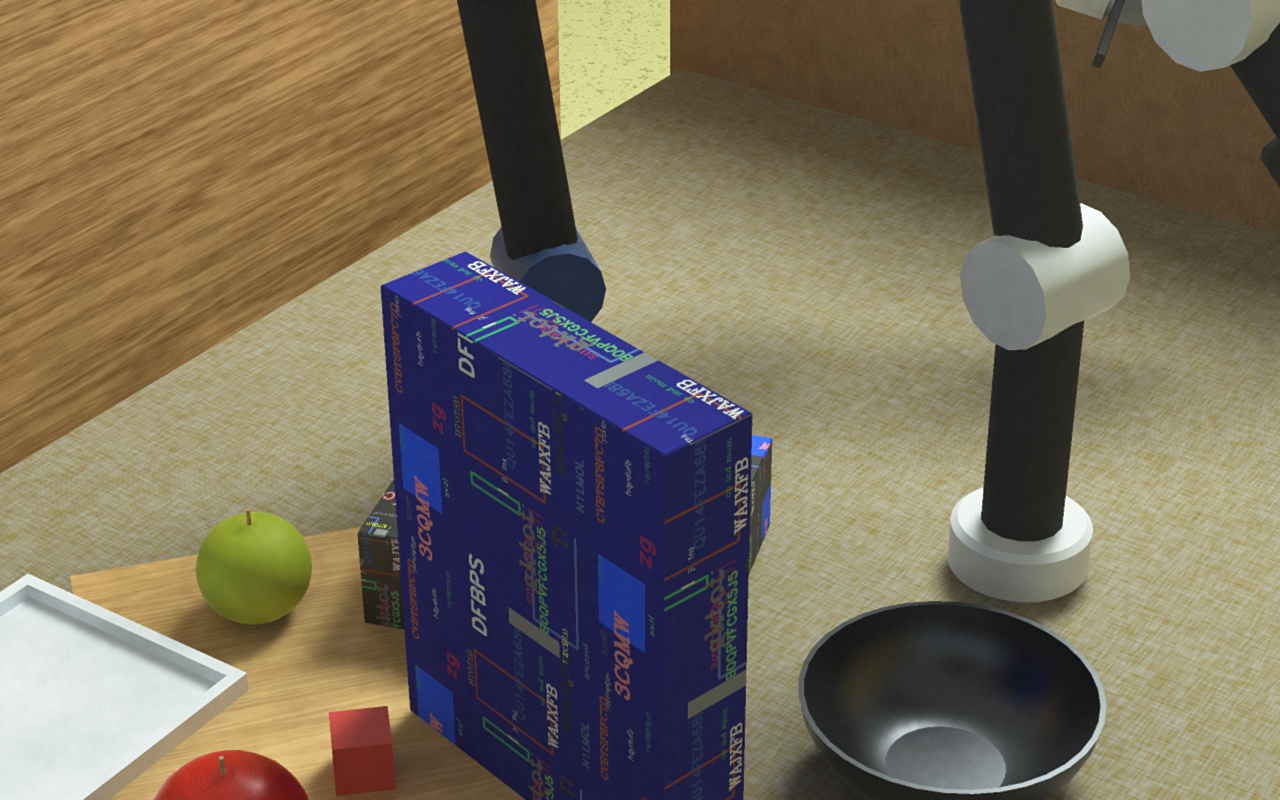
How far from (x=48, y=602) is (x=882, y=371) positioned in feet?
1.905

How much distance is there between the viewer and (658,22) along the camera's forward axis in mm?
3780

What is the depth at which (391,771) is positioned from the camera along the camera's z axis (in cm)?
127.4

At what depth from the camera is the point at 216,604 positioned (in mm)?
1381

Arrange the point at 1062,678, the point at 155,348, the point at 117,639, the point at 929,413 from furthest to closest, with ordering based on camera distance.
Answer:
the point at 155,348 > the point at 929,413 > the point at 117,639 > the point at 1062,678

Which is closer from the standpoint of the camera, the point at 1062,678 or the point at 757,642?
the point at 1062,678

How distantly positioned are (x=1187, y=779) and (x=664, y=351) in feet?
1.739

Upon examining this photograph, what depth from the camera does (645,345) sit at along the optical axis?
1.679m

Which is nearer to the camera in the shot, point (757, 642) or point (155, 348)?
point (757, 642)

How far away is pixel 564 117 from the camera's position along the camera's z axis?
348.2cm

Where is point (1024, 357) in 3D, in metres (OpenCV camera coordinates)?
(0.216, -0.024, 1.351)

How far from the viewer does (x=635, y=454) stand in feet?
3.537

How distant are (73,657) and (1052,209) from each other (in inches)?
23.87

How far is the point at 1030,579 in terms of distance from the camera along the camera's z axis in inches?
55.36

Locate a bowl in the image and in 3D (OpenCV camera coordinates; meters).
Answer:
[950,704], at (0.171, 0.168, 1.328)

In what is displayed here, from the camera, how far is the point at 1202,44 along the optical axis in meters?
1.109

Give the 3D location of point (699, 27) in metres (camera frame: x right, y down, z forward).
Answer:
(0.051, -0.318, 2.052)

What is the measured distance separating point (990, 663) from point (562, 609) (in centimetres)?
28.2
